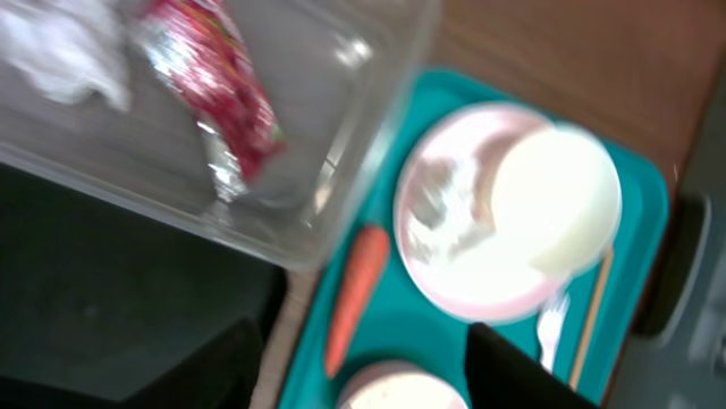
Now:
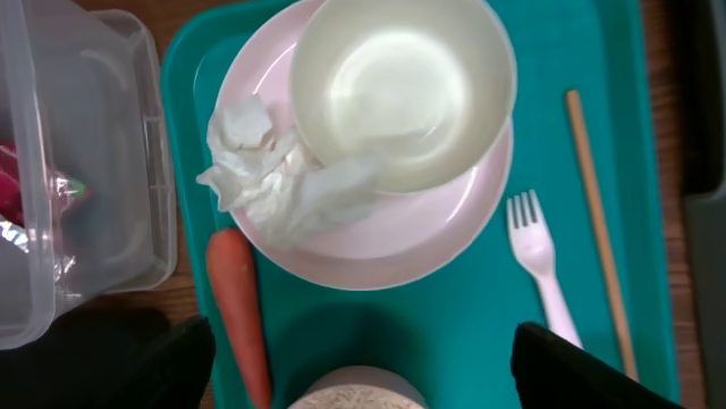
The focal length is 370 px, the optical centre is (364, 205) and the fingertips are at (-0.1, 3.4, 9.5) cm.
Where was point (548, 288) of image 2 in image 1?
[547, 354]
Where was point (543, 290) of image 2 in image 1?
[544, 355]
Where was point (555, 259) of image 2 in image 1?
[557, 343]
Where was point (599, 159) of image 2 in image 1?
[603, 295]
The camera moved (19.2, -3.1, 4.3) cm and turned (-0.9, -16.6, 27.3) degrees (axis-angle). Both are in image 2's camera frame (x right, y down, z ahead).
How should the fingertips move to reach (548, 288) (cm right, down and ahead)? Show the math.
In image 1: (547, 354)
Lens distortion: small
Corrected for the turn = (547, 354) rotated by (0.9, 16.6, -27.3) degrees = (768, 230)
Shift in x = 768 − 548 = 220 px
Pixels from centre = 768 − 364 = 404 px
Depth = (focal length × move right − pixels from centre × move ahead) / shift = (370 × 19.2 − 404 × 4.3) / 220 = (7104 − 1737.2) / 220 = 5366.8 / 220 = 24.4 cm
Right of the camera ≈ 12.3 cm
Down from the camera ≈ 5.5 cm
From the fingertips = (right, down, depth) − fingertips = (12.3, 5.5, 24.4) − (-0.1, 3.4, 9.5) = (12.4, 2.1, 14.9) cm
Would closing now pinch that exact spot? no
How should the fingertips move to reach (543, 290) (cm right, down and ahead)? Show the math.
In image 1: (544, 355)
Lens distortion: small
Corrected for the turn = (544, 355) rotated by (0.9, 16.6, -27.3) degrees = (764, 232)
Shift in x = 764 − 543 = 221 px
Pixels from centre = 764 − 364 = 400 px
Depth = (focal length × move right − pixels from centre × move ahead) / shift = (370 × 19.2 − 400 × 4.3) / 221 = (7104 − 1720) / 221 = 5384 / 221 = 24.4 cm
Right of the camera = (x − centre x) × depth / focal length = (543 − 364) × 24.4 / 370 = 11.8 cm
Down from the camera = (y − centre y) × depth / focal length = (290 − 205) × 24.4 / 370 = 5.6 cm
From the fingertips = (right, down, depth) − fingertips = (11.8, 5.6, 24.4) − (-0.1, 3.4, 9.5) = (11.9, 2.2, 14.9) cm
Would closing now pinch that exact spot? no
